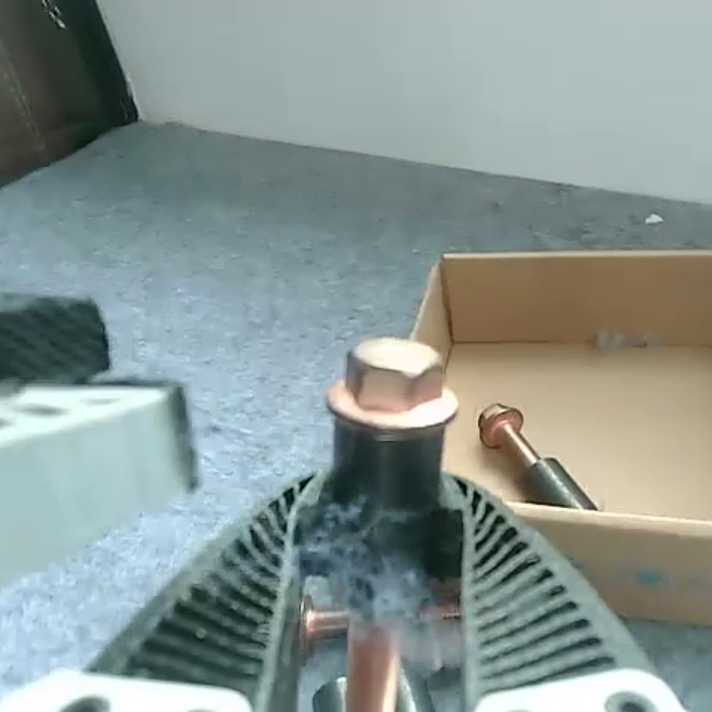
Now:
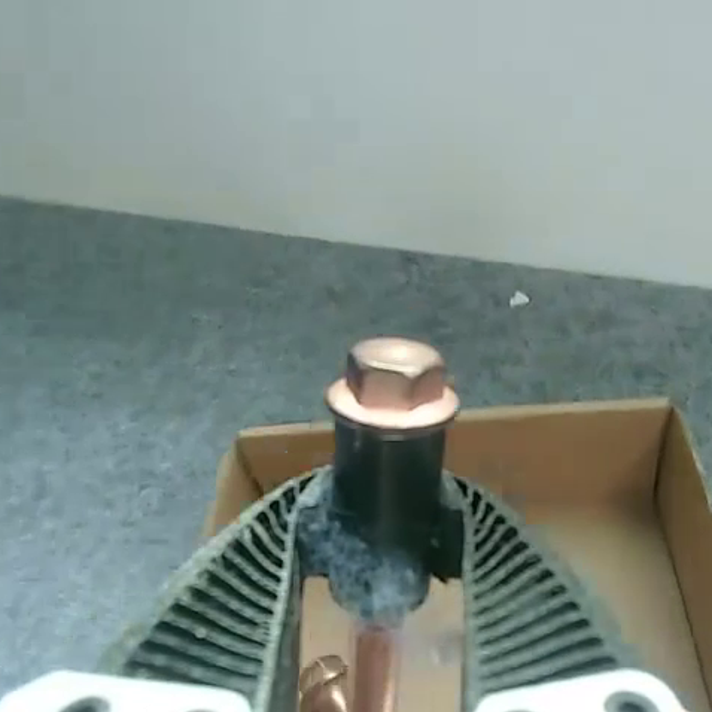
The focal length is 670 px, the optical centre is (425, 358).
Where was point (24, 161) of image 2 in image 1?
[246, 100]
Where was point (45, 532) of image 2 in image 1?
[279, 338]
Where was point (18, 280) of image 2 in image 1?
[239, 187]
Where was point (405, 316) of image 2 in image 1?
[555, 226]
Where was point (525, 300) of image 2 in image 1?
[658, 220]
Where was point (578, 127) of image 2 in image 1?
out of view
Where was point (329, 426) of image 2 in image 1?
[510, 260]
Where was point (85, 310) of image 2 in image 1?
[294, 209]
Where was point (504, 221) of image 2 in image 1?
[647, 156]
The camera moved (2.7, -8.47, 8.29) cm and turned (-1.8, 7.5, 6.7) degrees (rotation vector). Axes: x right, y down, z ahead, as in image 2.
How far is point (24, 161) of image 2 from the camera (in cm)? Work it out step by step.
Match in image 1: (246, 100)
Lens distortion: small
Corrected for the turn = (246, 100) rotated by (1.8, -7.5, -6.7) degrees = (113, 92)
Shift in x = 113 − 24 = 89 px
Pixels from centre = 113 − 425 = -312 px
Depth = (focal length × move right − pixels from centre × move ahead) ÷ shift = (670 × 2.7 − (-312) × 8.29) ÷ 89 = (1809 − (-2586.48)) ÷ 89 = 4395.48 ÷ 89 = 49.4 cm
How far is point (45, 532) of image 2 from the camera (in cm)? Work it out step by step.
Match in image 1: (279, 338)
Lens distortion: small
Corrected for the turn = (279, 338) rotated by (1.8, -7.5, -6.7) degrees = (181, 339)
Shift in y = 339 − 532 = -193 px
Pixels from centre = 339 − 358 = -19 px
Depth = (focal length × move down − pixels from centre × move ahead) ÷ shift = (670 × (-8.47) − (-19) × 8.29) ÷ (-193) = (-5674.9 − (-157.51)) ÷ (-193) = -5517.39 ÷ (-193) = 28.6 cm
